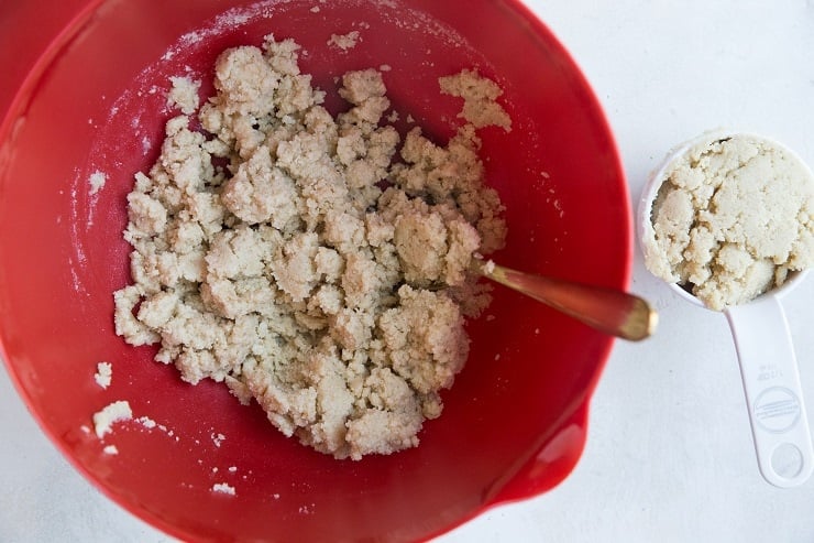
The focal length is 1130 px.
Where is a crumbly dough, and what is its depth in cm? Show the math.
Position in the image: (312, 254)
Edges: (217, 60), (421, 423)
Apparent size = sqrt((421 - 217)^2 + (423 - 60)^2) = 416 px
True size ≈ 17.2 cm
Depth = focal length * true size / apparent size = 1130 * 17.2 / 416 = 46.7 cm
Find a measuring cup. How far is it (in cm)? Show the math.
Position in the image: (757, 349)
Edges: (684, 144), (803, 481)
Apparent size = sqrt((803 - 684)^2 + (481 - 144)^2) = 357 px
True size ≈ 14.8 cm
Depth = focal length * true size / apparent size = 1130 * 14.8 / 357 = 46.8 cm
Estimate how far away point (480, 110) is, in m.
0.47
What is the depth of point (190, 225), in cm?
46.2
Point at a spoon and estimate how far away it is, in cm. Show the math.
Position in the image: (582, 301)
Edges: (481, 268), (655, 325)
Apparent size = sqrt((655 - 481)^2 + (325 - 268)^2) = 183 px
True size ≈ 6.4 cm
Depth = focal length * true size / apparent size = 1130 * 6.4 / 183 = 39.5 cm
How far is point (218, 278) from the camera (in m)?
0.46
